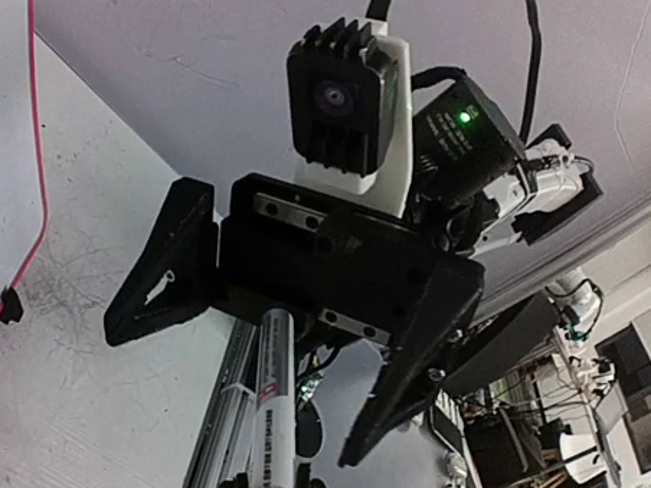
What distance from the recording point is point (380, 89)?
15.0 centimetres

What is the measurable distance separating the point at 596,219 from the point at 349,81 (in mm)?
696

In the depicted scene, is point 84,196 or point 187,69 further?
point 187,69

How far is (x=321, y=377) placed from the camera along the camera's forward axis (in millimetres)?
641

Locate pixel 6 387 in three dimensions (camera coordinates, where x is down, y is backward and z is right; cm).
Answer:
(11.7, -32.2, -25.3)

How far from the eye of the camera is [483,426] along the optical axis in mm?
2639

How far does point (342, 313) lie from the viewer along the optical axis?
0.221 m

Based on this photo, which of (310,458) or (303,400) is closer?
(310,458)

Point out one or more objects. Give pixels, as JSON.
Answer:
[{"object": "white marker", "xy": [274, 400]}]

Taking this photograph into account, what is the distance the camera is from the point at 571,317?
6.506ft

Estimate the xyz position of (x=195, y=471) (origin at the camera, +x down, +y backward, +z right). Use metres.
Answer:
(0.224, -0.433, -0.124)

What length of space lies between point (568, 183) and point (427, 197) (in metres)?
0.252

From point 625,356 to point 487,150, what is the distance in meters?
5.718

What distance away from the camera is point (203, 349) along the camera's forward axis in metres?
0.539

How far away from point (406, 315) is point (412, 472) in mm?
656

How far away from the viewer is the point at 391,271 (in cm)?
19.7

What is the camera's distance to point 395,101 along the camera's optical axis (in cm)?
16.7

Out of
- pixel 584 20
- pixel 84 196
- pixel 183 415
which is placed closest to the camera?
pixel 183 415
